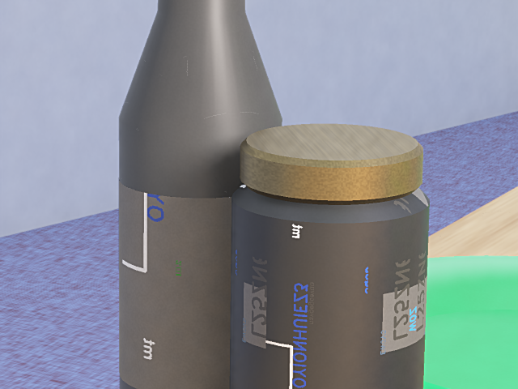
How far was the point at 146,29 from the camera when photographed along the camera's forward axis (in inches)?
157.98

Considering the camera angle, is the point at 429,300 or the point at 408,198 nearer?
the point at 408,198

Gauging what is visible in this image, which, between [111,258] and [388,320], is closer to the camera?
[388,320]

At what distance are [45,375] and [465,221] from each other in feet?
6.397

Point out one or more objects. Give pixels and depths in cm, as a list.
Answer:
- jar [329, 259]: 70.3 cm

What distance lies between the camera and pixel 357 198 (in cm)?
70.2

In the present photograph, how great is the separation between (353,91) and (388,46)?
5.56 inches

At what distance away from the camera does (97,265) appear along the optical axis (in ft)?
11.987

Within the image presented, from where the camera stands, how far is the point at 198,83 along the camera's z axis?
758 millimetres

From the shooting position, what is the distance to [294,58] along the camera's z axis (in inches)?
171.23

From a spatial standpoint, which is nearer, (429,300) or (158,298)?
(158,298)

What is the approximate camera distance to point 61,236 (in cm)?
383.7

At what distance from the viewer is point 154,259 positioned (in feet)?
2.533

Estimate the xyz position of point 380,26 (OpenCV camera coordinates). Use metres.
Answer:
(0.259, -0.356, 4.545)

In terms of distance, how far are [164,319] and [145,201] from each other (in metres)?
0.044

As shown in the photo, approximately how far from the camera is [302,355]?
0.712 m

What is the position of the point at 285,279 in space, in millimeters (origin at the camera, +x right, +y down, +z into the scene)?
(9, 28, 709)

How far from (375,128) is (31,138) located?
312.4 cm
